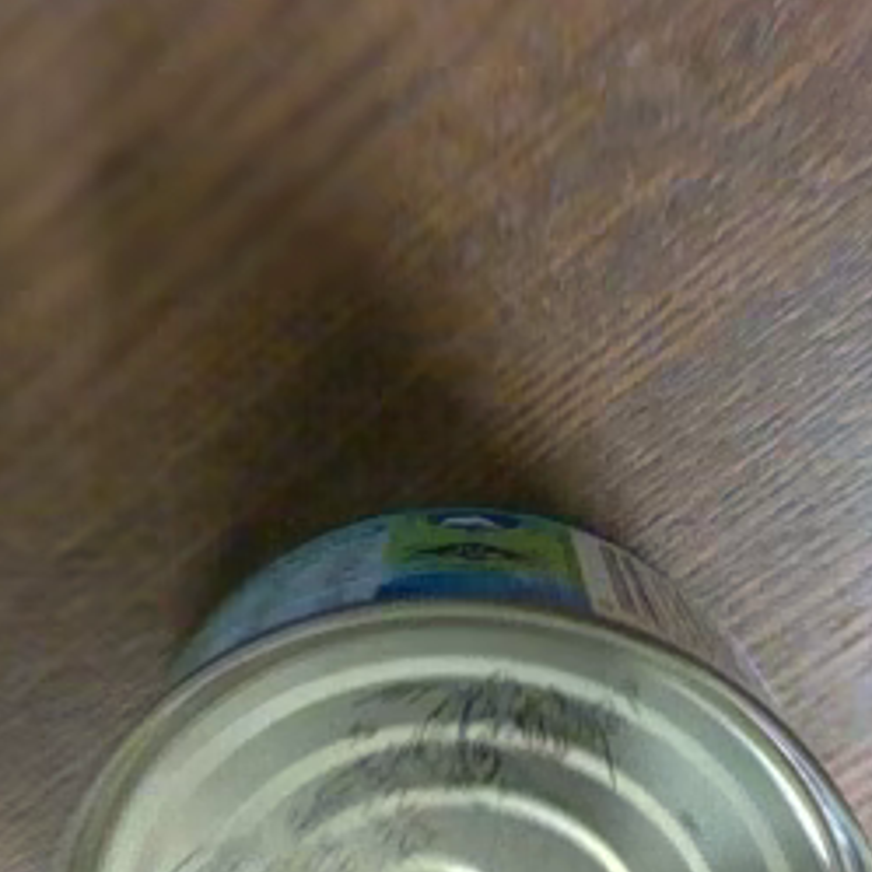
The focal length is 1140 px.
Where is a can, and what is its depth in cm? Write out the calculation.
Pixel: (471, 870)
Edges: (81, 807), (841, 802)
Span in the image = sqrt((841 - 81)**2 + (807 - 802)**2) = 760 px
True span ~ 6.4 cm
Distance from the camera = focal length * true span / span in the image = 1140 * 6.4 / 760 = 9.6 cm
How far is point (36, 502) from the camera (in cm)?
13.0
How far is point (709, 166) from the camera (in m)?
0.116
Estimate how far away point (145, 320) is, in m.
0.124
